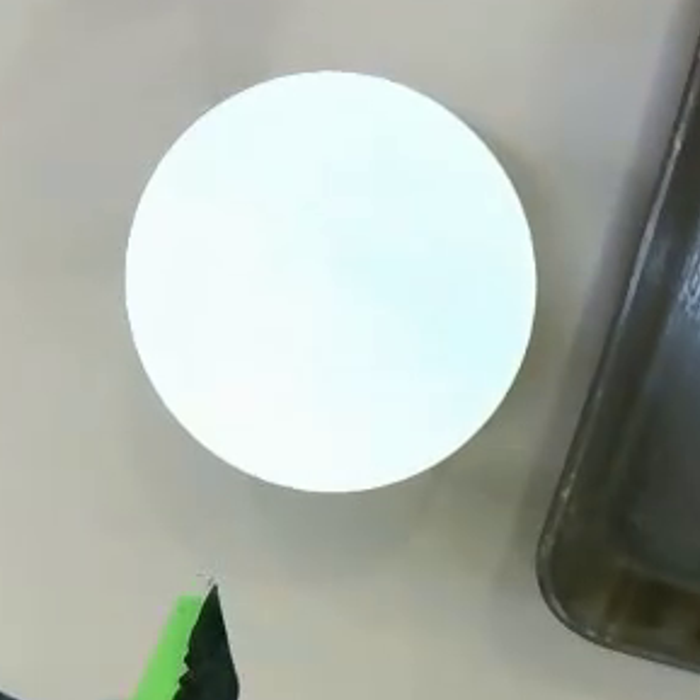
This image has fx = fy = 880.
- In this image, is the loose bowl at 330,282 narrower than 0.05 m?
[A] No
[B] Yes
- A
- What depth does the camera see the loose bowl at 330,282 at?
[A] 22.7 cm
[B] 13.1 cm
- A
